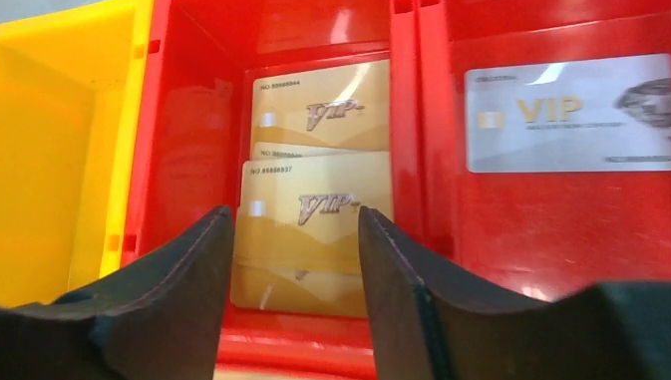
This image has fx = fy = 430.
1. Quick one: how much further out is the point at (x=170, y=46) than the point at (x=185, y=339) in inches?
~3.8 inches.
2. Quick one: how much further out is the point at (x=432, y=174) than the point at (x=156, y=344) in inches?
~2.7 inches.
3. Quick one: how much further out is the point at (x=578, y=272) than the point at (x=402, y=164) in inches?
~1.9 inches.
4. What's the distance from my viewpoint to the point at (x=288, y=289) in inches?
~8.9 inches.
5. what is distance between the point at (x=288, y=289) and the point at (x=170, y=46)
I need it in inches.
~5.3 inches.
